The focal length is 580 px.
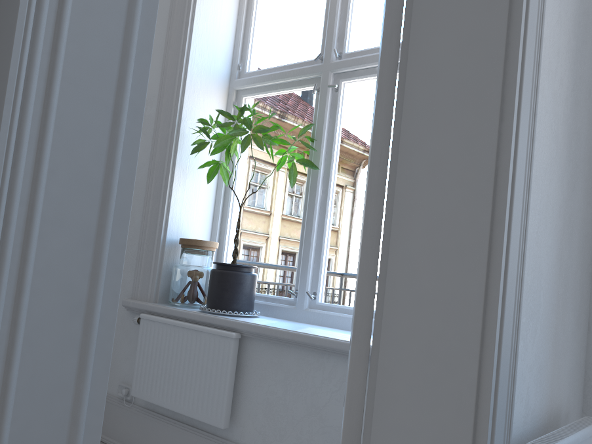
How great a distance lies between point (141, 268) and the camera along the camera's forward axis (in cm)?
302

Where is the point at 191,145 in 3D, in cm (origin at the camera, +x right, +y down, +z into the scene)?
(-51, -37, 285)

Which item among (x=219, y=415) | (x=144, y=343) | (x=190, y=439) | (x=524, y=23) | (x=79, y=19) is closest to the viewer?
(x=79, y=19)

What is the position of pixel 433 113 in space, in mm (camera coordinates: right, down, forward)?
(268, -210, 1128)

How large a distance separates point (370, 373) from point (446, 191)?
386 millimetres

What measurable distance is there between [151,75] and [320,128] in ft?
3.52

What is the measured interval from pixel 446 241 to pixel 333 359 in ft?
4.01

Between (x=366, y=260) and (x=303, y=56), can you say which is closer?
(x=366, y=260)

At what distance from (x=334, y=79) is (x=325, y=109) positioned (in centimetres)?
16

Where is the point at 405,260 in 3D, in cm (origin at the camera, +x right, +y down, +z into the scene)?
(21, 7, 112)

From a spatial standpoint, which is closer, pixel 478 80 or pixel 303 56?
pixel 478 80

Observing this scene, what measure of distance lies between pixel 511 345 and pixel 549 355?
404 millimetres

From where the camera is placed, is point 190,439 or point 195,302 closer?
point 190,439

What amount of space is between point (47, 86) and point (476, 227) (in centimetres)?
82

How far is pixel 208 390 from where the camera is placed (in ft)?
8.17

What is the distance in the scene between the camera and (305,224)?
2.77 metres

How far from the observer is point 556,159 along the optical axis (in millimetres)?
1370

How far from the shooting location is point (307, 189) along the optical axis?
9.29ft

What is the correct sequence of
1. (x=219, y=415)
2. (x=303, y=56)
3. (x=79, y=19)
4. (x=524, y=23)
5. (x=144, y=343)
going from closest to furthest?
1. (x=79, y=19)
2. (x=524, y=23)
3. (x=219, y=415)
4. (x=144, y=343)
5. (x=303, y=56)

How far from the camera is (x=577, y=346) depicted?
1563mm

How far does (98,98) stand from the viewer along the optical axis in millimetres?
415

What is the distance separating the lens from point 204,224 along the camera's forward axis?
124 inches

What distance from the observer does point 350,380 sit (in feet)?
3.71
